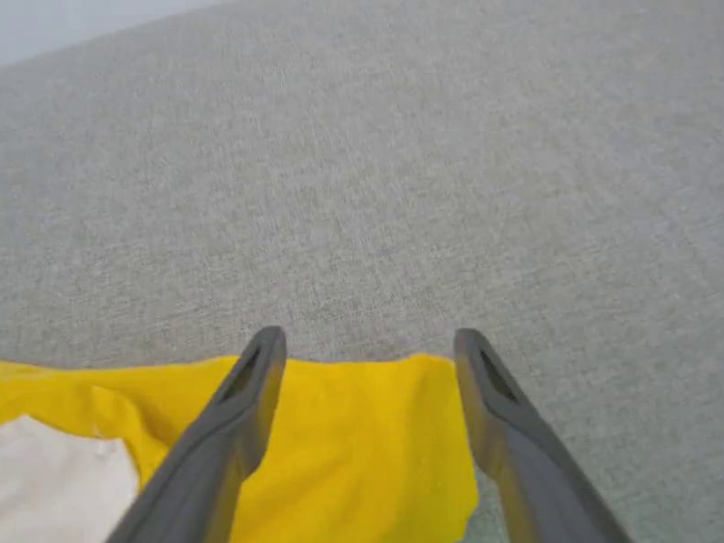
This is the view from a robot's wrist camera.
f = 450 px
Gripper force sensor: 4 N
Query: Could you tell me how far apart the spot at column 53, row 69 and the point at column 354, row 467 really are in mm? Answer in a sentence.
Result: It's about 307mm.
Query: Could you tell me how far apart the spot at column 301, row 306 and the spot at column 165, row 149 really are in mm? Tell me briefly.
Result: About 111mm, straight-line.
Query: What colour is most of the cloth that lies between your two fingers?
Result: Most of the cloth between the fingers is yellow.
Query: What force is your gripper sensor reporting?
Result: The gripper force sensor is reporting 4 N.
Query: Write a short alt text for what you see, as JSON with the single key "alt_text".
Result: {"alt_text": "Two gripper fingers above a piece of cloth lying on a plain textured surface"}
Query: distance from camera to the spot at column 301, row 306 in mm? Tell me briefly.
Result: 153mm from the camera.
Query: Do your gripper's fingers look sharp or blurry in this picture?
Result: The gripper's fingers look blurry.
